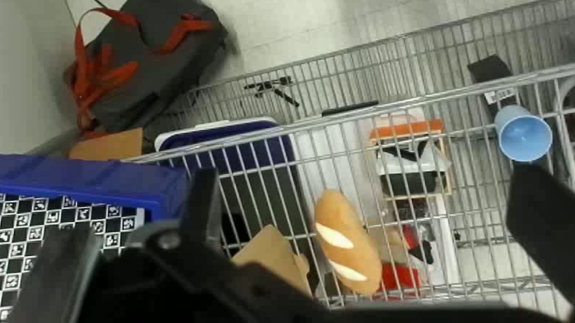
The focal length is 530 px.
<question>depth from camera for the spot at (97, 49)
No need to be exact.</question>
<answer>4 feet from the camera.</answer>
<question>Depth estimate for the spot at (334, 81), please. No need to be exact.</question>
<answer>That's 5 feet.</answer>
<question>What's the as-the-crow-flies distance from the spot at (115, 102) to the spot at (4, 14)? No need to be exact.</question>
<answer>Roughly 1 foot.</answer>
